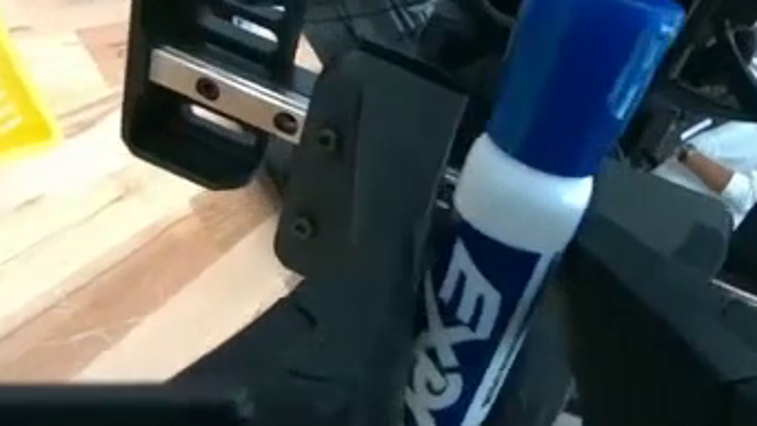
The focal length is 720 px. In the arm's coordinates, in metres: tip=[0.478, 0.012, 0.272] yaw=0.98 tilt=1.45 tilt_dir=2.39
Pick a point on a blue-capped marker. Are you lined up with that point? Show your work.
Blue-capped marker: pixel (600, 25)
Where the gripper would land if lowered straight down: below the picture
Gap right in the picture ≈ -0.027 m
Gap up in the picture ≈ -0.011 m (measured parallel to the ground, though from here the point appears above the landing spot)
Picture right, in the arm's axes = (cos(yaw), sin(yaw)) = (cos(0.98), sin(0.98)) = (0.557, 0.830)
Picture up, in the arm's axes = (-sin(yaw), cos(yaw)) = (-0.830, 0.557)
Move = gap right × picture right + gap up × picture up = -0.027 × (0.557, 0.830) + (-0.011) × (-0.830, 0.557) = (-0.006, -0.029) m
New position = tip + move = (0.478, 0.012) + (-0.006, -0.029) = (0.472, -0.017) m
Distance to move = √((-0.006)² + (-0.029)²) = 0.030 m
Lined up (within 0.02 m)? 0.030 ≥ 0.02, so no
